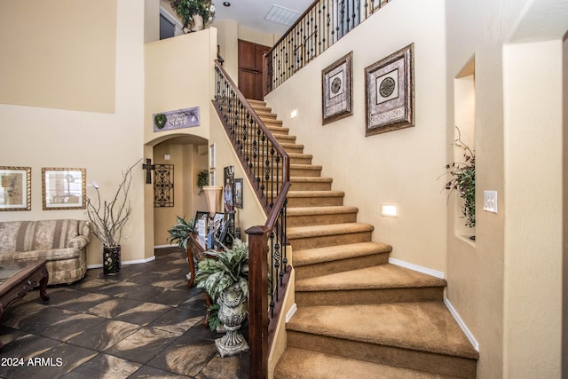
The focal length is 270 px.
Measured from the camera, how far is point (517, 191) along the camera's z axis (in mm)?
1465

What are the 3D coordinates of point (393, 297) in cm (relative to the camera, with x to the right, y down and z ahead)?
(98, 97, 246)

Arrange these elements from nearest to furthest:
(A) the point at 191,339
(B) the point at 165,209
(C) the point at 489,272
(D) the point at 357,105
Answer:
(C) the point at 489,272 → (A) the point at 191,339 → (D) the point at 357,105 → (B) the point at 165,209

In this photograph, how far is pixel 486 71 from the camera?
1718 mm

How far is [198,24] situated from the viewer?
520cm

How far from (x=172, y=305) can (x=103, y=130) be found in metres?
3.49

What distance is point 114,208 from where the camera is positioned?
16.4ft

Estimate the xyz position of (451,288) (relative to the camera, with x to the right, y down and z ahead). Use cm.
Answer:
(144, 85, 237)

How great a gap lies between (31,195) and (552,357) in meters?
6.31

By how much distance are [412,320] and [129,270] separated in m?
4.48

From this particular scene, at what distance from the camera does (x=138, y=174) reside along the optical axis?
514 centimetres

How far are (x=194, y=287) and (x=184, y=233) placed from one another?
76 centimetres

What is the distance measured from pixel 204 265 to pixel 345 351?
1.24m

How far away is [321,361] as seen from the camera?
6.35 ft

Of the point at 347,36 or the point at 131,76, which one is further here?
the point at 131,76

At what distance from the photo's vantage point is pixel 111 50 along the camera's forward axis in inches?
192

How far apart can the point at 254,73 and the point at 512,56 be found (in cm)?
668

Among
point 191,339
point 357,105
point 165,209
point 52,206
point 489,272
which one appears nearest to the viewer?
point 489,272

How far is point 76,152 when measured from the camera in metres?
4.73

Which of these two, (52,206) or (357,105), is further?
(52,206)

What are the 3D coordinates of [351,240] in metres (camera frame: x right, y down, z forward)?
(0.77, 0.58, 3.13)

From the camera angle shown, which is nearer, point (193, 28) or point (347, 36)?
point (347, 36)

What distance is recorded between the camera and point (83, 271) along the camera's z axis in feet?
14.0
